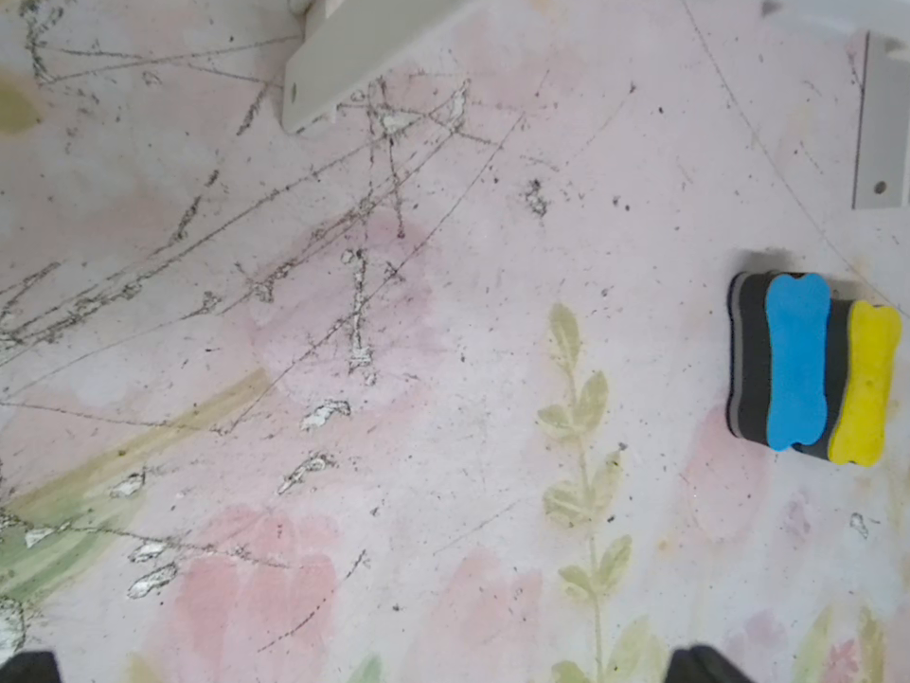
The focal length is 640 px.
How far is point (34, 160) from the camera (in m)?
0.18
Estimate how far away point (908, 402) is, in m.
0.34
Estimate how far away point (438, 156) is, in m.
0.23
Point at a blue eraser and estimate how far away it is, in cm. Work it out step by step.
Pixel: (794, 295)
Endpoints: (798, 276), (798, 443)
Size in pixels = 443 - 276 = 167 px
Actual size: about 6.9 cm
Distance = focal length * actual size / size in pixels = 640 * 6.9 / 167 = 26.4 cm
